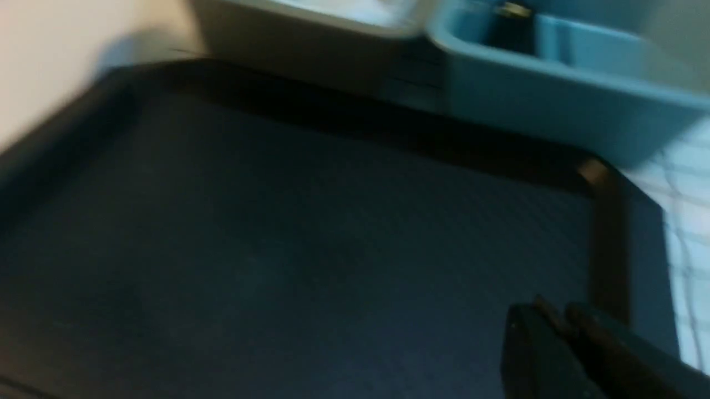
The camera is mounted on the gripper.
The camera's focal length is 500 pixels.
Tell which is farther away: the surface at [313, 318] or the grey bin at [310, 50]. Tell me briefly. The grey bin at [310, 50] is the more distant one.
please estimate depth for the surface at [265, 322]
Measure in cm. Tell me briefly. It's roughly 27.3 cm from the lens.
Distance from the blue bin at [554, 93] to the grey bin at [310, 50], in cm? Tell me briefly. Just about 17.1 cm.
Determine whether the surface at [202, 194] is positioned at a distance of less than 10 cm from the camera. Yes or no? no
20 cm — is the blue bin at [554, 93] closer than that to the camera? Yes or no? no
If I'm looking through this camera, how far away is the tray at [277, 250], in cm? Tell me briefly. Close to 30.5 cm.
Of the surface at [262, 36] and the surface at [475, 326], which sits deeper in the scene? Tell me briefly. Looks like the surface at [262, 36].
